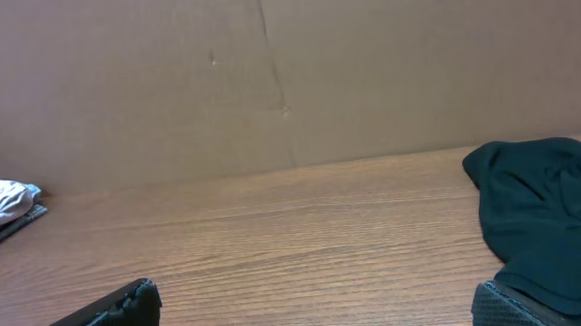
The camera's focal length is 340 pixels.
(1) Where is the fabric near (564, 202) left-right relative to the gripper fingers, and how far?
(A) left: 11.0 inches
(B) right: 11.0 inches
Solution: (B)
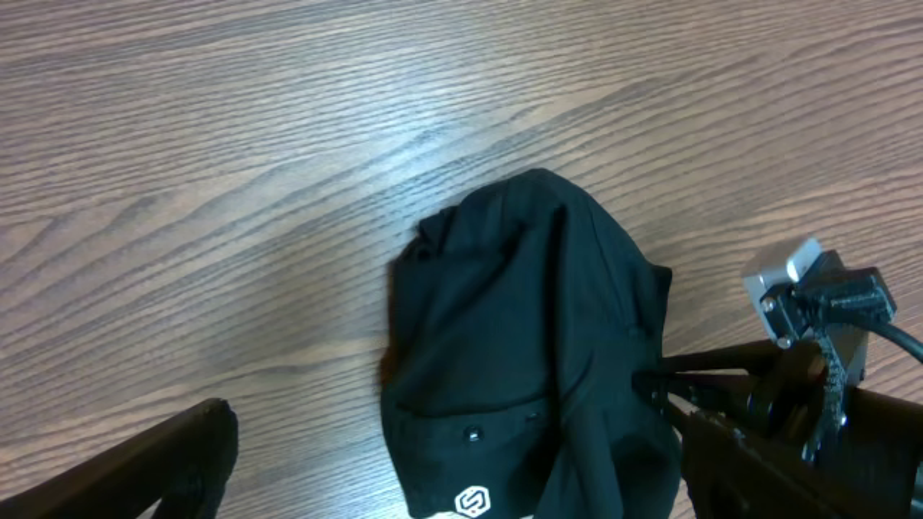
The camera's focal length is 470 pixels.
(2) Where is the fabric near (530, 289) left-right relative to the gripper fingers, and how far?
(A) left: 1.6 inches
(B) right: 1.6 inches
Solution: (B)
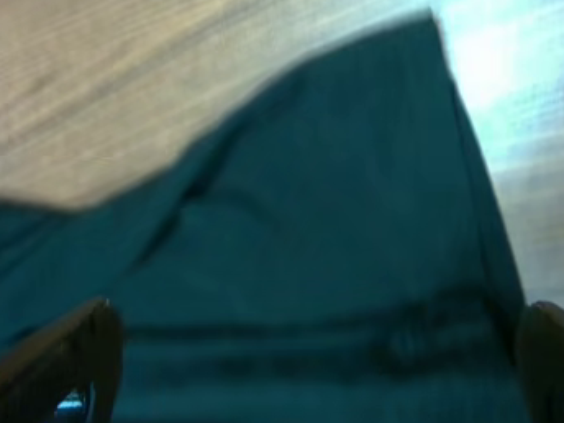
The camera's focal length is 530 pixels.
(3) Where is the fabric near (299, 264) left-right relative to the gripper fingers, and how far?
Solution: Left: 0.5 inches.
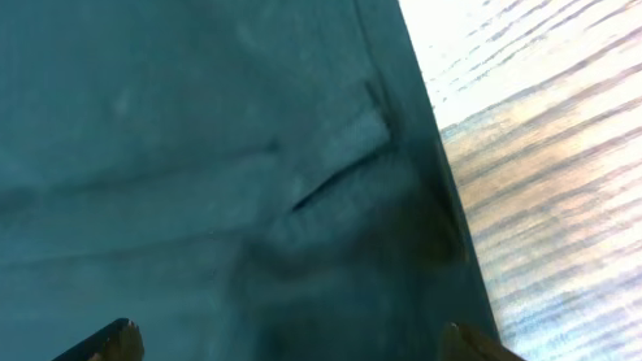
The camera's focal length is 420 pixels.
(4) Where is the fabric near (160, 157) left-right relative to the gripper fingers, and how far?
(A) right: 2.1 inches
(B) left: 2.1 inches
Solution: (B)
